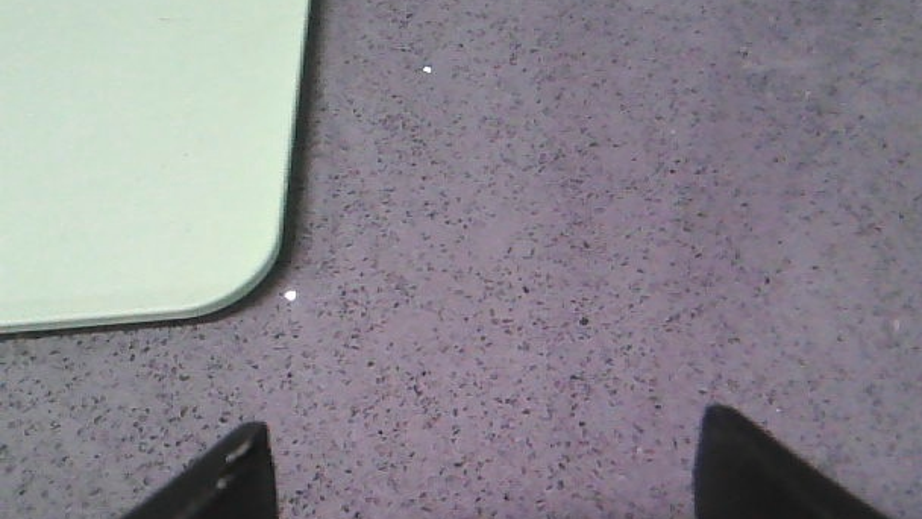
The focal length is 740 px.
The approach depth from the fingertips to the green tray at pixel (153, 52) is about 12 in.
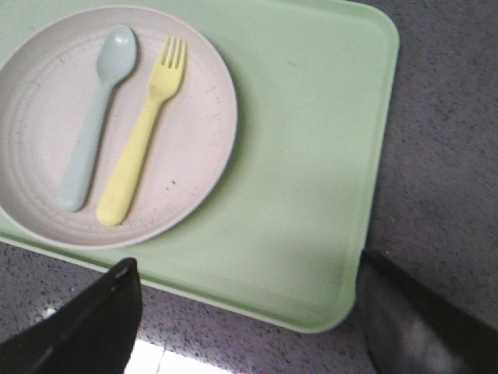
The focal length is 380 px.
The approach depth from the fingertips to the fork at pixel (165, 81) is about 9 in.
